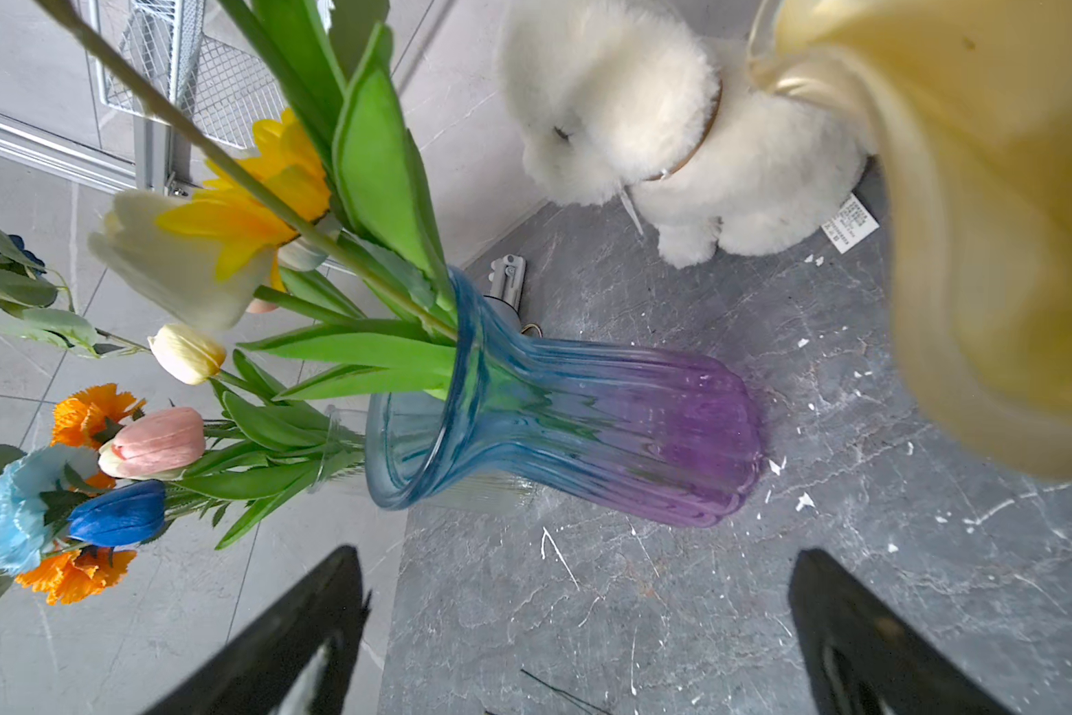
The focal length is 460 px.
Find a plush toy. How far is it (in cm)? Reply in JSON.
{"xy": [634, 101], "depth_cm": 20.2}
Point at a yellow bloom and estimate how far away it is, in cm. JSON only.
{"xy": [227, 215], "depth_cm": 13.6}
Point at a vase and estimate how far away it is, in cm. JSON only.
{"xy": [630, 427], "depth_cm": 23.4}
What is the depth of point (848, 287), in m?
0.286
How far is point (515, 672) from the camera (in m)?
0.417
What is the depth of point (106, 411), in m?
0.360
